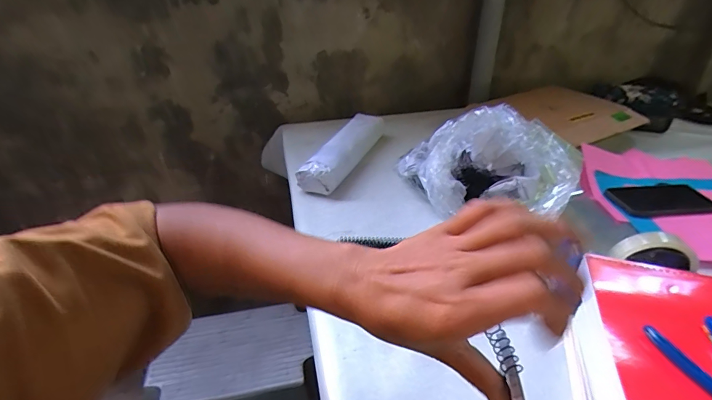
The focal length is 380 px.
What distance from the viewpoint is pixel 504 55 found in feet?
3.796

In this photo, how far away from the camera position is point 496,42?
1.055 meters

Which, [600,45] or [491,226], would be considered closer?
[491,226]

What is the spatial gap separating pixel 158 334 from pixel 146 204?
107 mm

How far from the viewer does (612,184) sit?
2.354ft

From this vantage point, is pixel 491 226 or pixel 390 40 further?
pixel 390 40

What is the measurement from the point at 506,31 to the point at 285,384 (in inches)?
43.16

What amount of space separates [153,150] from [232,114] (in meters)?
0.287

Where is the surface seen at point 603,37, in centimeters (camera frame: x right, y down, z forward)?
(75.4, -49.4, 115.4)

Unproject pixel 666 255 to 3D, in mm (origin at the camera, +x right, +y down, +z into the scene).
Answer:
(371, 66, 453)

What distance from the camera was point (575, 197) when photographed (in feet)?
2.355

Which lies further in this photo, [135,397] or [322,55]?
[135,397]

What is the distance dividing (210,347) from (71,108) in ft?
2.293

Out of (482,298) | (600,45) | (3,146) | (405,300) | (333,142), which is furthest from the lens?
(600,45)

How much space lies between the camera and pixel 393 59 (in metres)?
1.097

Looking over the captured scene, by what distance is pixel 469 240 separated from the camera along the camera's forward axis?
0.687 ft

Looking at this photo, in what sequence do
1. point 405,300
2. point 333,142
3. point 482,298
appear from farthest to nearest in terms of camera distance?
1. point 333,142
2. point 405,300
3. point 482,298

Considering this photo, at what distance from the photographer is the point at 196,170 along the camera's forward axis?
114.4 cm

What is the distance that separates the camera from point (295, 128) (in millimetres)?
968

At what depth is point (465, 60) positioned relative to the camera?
1.112 m

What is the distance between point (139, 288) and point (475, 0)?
105.6 centimetres

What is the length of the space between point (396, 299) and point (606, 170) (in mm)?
720

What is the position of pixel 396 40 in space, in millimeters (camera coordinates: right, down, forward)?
(112, -443, 1051)
